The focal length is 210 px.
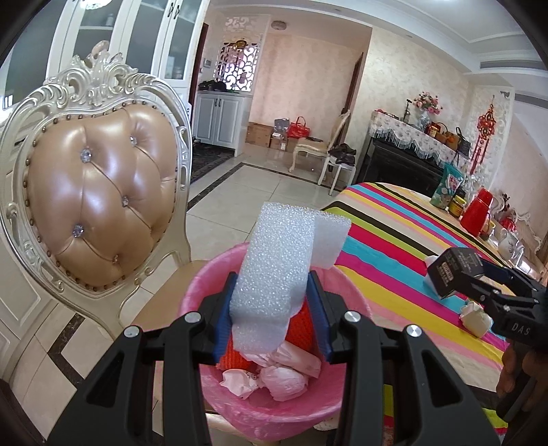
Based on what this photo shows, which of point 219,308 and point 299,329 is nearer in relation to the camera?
point 219,308

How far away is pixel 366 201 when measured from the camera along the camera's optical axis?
2.099 feet

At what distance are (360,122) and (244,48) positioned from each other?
213.8 centimetres

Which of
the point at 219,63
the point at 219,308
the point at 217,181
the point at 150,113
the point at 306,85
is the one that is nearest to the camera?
the point at 219,308

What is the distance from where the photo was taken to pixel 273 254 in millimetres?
118

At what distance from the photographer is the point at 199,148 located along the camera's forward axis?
3.076m

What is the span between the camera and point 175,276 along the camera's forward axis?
602 millimetres

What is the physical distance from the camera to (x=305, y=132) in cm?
369.4

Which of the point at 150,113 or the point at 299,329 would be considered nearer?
the point at 299,329

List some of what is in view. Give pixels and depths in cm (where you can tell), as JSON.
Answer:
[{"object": "crumpled wrapper", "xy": [474, 317]}, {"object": "pink-lined trash bin", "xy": [212, 285], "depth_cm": 26.4}, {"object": "cream carved chair", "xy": [96, 192], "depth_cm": 27.6}, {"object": "red jug", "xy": [478, 213]}, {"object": "carton", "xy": [452, 271]}, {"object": "white foam block", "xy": [277, 274], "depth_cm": 11.0}]

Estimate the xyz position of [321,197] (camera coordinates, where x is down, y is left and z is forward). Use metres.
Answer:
(-0.343, -0.587, 2.486)

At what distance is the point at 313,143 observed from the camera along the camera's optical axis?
2.911 meters

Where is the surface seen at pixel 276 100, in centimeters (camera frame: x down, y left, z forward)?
(-250.9, -7.8, 370.2)

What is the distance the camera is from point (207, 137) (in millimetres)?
3047

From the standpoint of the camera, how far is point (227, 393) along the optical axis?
13.8cm

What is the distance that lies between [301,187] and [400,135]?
4.775 feet

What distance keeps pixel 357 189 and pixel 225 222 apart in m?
1.212

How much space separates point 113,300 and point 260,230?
18.84 inches
